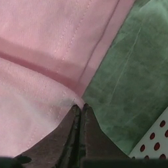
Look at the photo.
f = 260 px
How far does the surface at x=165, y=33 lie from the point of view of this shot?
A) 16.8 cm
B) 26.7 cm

A

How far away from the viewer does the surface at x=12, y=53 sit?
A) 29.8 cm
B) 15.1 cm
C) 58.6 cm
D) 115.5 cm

B

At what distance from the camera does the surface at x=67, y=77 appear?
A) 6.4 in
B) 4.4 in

A

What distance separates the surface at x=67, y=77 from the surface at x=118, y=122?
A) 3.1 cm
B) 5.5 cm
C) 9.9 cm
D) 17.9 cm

B

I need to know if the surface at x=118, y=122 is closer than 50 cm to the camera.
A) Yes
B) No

A

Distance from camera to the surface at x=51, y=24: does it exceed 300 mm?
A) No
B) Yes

A

